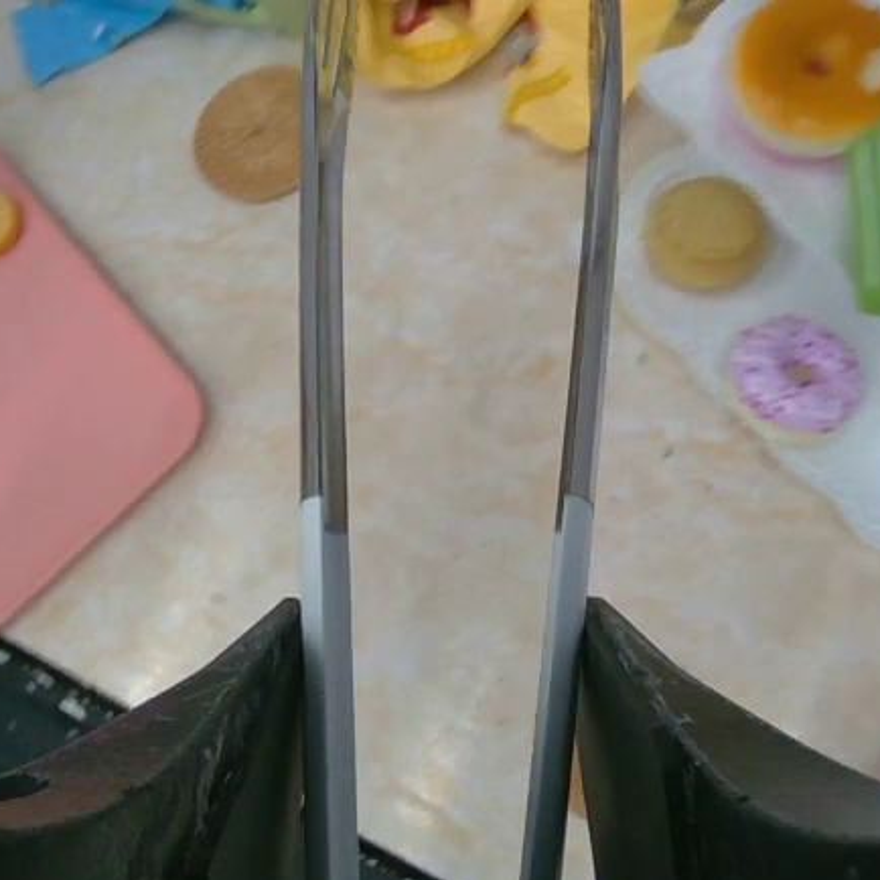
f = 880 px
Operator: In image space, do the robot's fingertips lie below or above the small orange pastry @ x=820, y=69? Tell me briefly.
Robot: The robot's fingertips appear below the small orange pastry @ x=820, y=69 in the photo.
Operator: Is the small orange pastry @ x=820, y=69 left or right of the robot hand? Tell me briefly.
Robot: In this image, the small orange pastry @ x=820, y=69 sits on the gripper's right.
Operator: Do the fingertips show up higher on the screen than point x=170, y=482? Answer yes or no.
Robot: No.
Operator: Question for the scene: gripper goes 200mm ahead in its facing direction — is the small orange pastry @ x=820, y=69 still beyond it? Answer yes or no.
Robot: yes
